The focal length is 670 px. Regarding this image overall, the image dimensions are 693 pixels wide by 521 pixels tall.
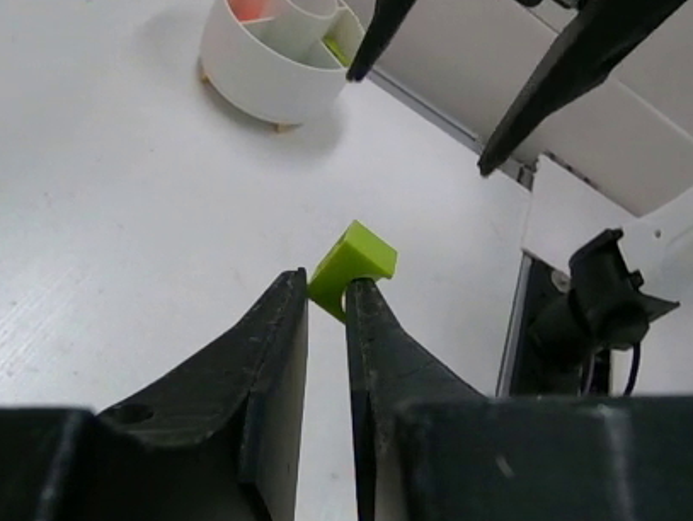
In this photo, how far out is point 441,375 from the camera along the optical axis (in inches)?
3.53

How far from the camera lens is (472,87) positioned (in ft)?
2.759

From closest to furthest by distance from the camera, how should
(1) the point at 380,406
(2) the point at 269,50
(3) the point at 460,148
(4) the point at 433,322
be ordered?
(1) the point at 380,406 → (2) the point at 269,50 → (4) the point at 433,322 → (3) the point at 460,148

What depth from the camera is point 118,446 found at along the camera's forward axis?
1.68 inches

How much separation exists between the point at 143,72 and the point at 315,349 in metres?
0.307

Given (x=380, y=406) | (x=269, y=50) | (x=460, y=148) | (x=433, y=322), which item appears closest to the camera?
(x=380, y=406)

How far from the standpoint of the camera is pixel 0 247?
1.516ft

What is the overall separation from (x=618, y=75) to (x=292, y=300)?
772 millimetres

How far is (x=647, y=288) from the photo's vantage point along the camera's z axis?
550mm

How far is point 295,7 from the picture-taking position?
1.903ft

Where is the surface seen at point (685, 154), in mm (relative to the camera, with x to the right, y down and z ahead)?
(425, -133, 821)

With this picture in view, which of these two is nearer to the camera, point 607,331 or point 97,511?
point 97,511

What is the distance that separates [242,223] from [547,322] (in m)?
0.307

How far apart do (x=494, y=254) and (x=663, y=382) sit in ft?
0.762

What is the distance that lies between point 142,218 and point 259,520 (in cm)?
47.6

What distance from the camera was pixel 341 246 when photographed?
0.460 feet

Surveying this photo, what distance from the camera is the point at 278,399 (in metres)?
0.097

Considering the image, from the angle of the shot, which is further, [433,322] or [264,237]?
[433,322]

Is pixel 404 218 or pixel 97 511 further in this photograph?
pixel 404 218

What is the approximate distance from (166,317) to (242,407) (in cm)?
43.5

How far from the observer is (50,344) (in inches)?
17.49

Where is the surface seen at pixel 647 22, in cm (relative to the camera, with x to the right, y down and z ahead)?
(8.5, -6.7, 18.2)

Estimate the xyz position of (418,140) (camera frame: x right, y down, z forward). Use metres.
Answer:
(0.083, -0.139, 0.765)
